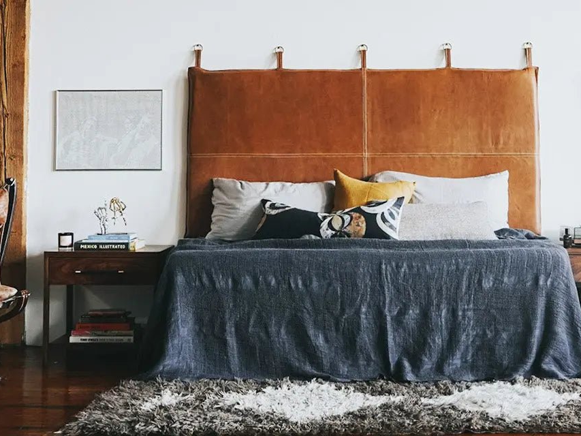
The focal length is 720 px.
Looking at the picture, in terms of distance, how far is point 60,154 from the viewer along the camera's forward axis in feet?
13.2

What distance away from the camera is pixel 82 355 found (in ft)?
11.4

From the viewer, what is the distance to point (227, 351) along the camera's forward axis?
2872mm

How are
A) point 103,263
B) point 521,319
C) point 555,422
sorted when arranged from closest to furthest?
point 555,422
point 521,319
point 103,263

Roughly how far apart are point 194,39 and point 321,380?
6.90ft

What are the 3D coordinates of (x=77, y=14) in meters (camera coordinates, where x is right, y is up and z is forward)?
(-1.15, 1.11, 4.06)

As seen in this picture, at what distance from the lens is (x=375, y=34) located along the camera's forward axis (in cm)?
392

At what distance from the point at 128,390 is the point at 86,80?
1964 millimetres

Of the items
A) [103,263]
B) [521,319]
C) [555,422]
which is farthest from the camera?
[103,263]

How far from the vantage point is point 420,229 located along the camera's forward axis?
3.33 metres

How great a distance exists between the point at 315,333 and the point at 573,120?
2010mm

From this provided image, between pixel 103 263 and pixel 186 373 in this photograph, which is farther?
pixel 103 263

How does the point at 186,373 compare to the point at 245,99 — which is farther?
the point at 245,99

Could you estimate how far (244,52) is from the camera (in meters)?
3.98

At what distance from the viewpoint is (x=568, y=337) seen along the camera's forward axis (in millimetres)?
2814

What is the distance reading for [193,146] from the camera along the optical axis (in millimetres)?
3941

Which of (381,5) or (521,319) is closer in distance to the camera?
(521,319)

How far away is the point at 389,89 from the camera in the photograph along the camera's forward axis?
3857 millimetres

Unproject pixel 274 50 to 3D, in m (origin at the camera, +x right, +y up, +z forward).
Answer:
(-0.08, 0.91, 3.96)

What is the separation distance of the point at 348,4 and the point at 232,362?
211 centimetres

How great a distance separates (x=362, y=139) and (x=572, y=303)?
149 cm

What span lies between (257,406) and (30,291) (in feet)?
6.69

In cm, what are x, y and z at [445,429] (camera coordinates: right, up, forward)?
(49, -68, 227)
